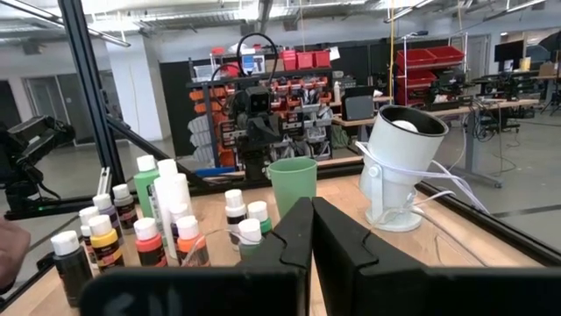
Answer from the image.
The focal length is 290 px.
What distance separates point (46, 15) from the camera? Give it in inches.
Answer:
about 145.9 in
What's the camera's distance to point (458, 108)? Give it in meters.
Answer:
about 2.407 m
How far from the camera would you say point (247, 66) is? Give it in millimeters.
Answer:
about 2037 mm
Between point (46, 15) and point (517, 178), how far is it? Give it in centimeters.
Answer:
about 575.9 cm
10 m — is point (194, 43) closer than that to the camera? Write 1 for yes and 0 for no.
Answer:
1
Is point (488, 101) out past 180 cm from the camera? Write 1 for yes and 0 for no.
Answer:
1
